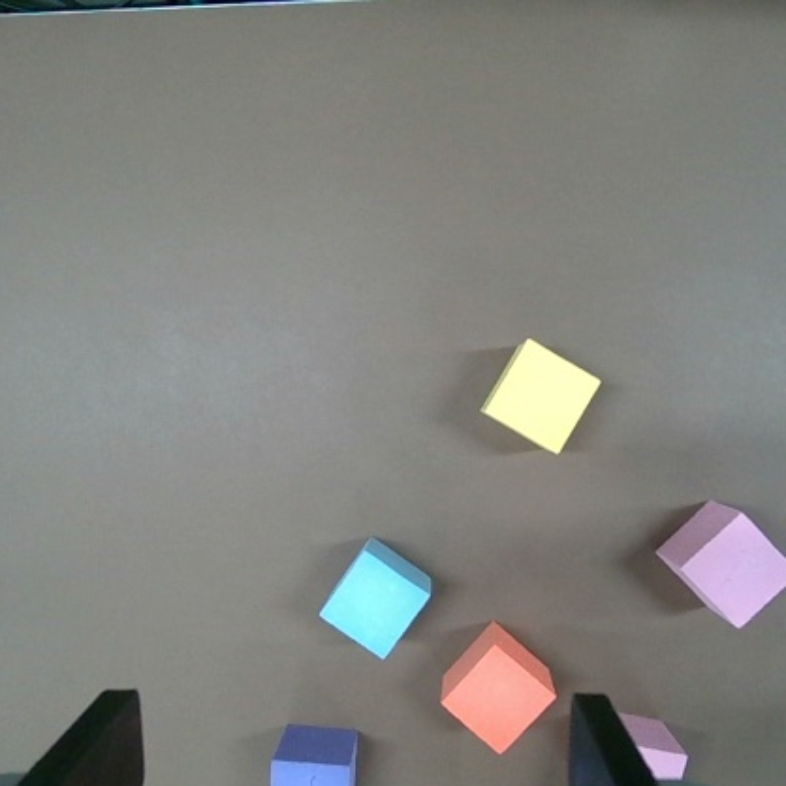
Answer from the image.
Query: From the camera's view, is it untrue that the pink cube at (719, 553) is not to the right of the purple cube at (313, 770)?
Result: yes
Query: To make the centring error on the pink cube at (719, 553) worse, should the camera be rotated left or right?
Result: left
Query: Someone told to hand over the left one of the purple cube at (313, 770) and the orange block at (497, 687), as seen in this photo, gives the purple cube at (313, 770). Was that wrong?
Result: no
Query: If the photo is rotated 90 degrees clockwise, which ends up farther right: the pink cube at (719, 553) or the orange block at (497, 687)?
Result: the pink cube
